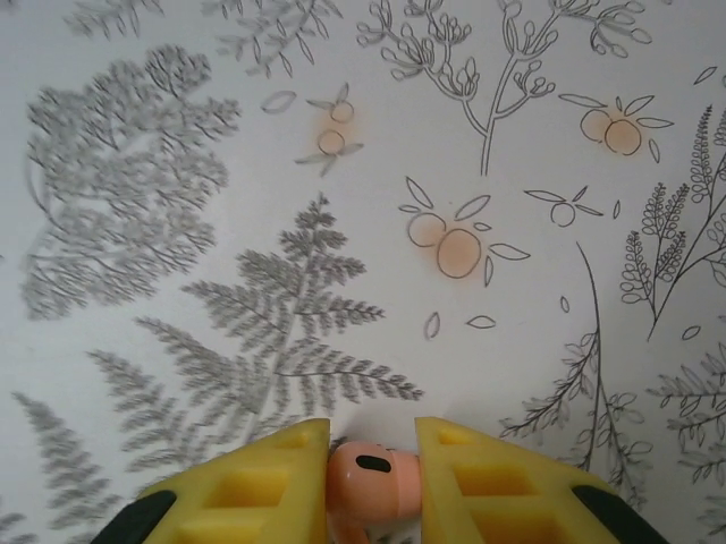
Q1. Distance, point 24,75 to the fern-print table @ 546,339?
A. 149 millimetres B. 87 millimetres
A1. A

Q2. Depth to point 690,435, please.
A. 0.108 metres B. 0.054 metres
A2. A

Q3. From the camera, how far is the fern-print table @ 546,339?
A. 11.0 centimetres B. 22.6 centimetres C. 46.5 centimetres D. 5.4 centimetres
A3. A

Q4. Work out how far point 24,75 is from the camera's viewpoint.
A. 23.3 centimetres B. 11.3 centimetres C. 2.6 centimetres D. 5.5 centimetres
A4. B

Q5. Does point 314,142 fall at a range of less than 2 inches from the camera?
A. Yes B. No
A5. B

